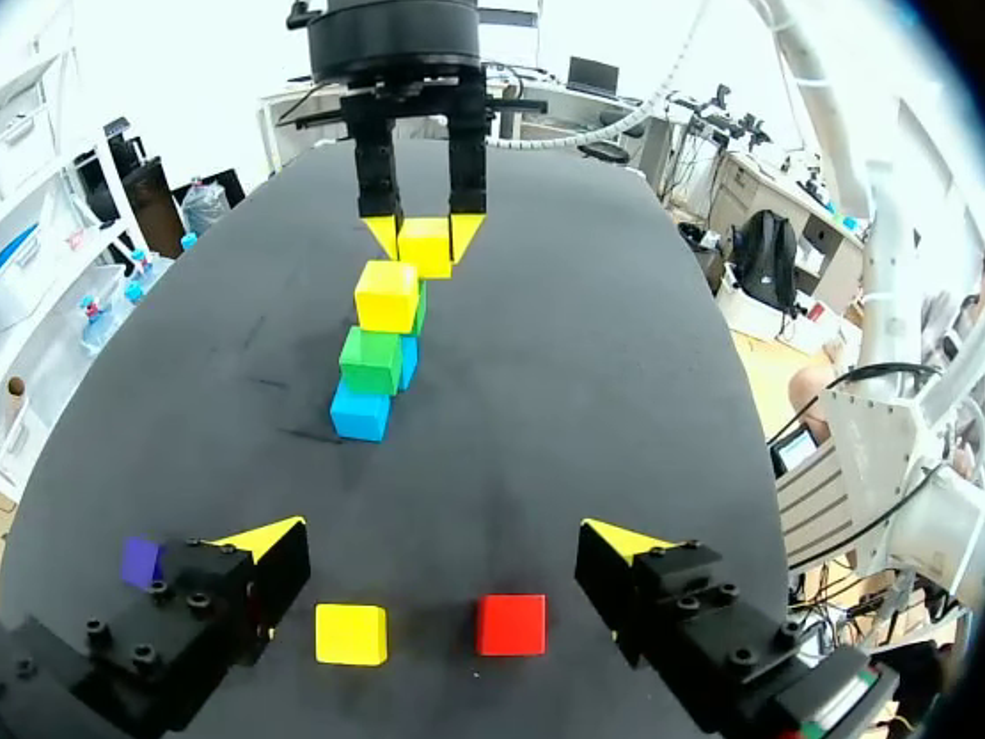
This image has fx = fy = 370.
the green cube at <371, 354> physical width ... 34 millimeters
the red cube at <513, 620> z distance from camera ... 148 millimeters
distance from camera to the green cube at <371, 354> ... 207 millimeters
